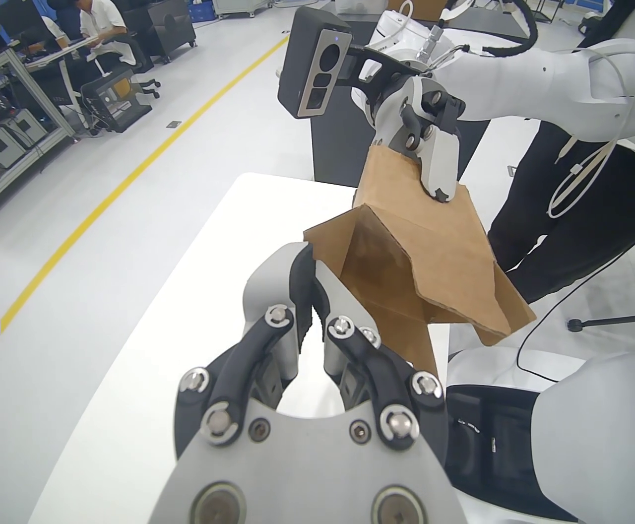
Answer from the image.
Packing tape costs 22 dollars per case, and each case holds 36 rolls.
depth of point (101, 467)
(Unit: centimetres) Answer in a sentence.
Answer:
That's 35.7 centimeters.
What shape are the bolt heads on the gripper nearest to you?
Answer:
They're round.
Would you say point (55, 209) sits under 100 centimeters away from the camera? Answer yes or no.
Answer:
No.
If you measured from the camera, would point (133, 405) or the carton at (436, 247) be closer? Answer in a sentence.
Answer:
The carton at (436, 247) is nearer the lens.
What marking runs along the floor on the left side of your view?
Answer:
A straight yellow line runs diagonally along the floor.
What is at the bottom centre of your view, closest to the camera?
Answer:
It is a grey and black two-fingered robotic gripper.
How far does the camera sit from point (144, 184), in centimetres? Tell me briefly.
Answer:
Looks like 177.8 centimeters.
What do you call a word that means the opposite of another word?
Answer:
An antonym
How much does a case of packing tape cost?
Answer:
22 dollars
